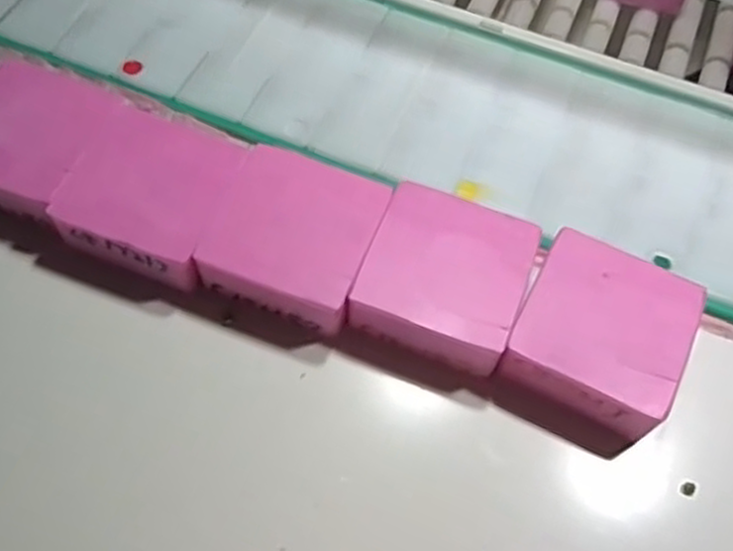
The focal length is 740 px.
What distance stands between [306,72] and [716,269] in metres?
0.227

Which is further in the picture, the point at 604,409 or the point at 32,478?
the point at 32,478

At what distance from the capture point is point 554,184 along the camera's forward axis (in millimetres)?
368

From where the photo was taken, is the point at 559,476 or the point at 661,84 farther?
the point at 559,476

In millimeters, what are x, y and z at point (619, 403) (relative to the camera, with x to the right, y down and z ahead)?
(100, 51, 293)

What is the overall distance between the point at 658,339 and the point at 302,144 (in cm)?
19.2

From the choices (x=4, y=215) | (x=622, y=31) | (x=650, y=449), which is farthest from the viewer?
(x=650, y=449)

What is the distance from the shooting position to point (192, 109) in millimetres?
385

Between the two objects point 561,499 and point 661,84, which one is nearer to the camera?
point 661,84

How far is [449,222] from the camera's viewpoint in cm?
32.7

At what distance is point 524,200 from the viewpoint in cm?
36.2

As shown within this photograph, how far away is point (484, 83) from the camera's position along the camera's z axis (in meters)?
0.397

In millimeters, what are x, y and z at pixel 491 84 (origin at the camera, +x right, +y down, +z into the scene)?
(67, -103, 397)

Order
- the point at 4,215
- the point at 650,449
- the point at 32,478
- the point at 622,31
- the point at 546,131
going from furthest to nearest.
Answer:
the point at 650,449, the point at 32,478, the point at 622,31, the point at 546,131, the point at 4,215

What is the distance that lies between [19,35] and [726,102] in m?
0.392

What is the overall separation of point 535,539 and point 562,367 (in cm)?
54.5

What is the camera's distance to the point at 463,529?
2.601 feet

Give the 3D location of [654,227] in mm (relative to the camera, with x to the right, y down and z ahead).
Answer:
(138, -23, 355)

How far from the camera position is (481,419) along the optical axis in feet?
2.636

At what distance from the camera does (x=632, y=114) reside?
385 millimetres

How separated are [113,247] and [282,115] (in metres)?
0.113

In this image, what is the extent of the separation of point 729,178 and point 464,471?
0.511 m

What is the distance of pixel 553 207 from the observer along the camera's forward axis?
0.359 meters
